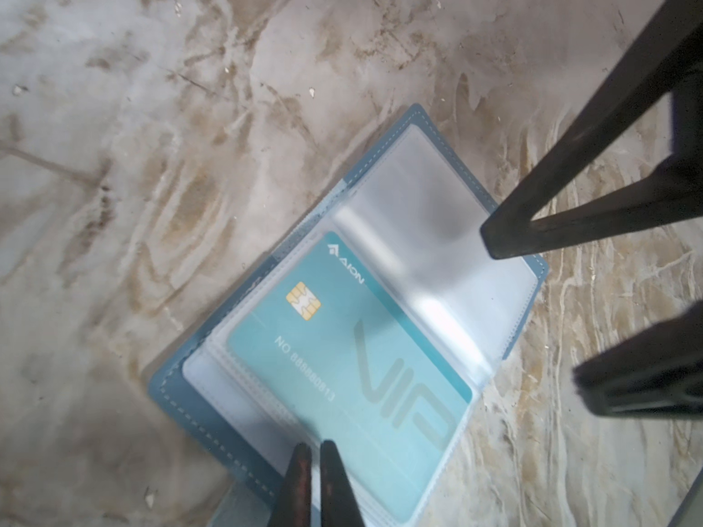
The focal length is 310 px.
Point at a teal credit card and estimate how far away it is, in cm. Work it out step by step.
Position in the image: (334, 348)
Edges: (276, 285), (442, 456)
Apparent size = sqrt((442 - 276)**2 + (456 - 285)**2) = 238 px
Physical size ~ 8.6 cm
Distance from the camera = focal length * physical size / apparent size = 310 * 8.6 / 238 = 11.2 cm
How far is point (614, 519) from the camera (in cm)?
15.6
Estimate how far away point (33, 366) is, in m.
0.088
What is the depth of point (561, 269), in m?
0.174
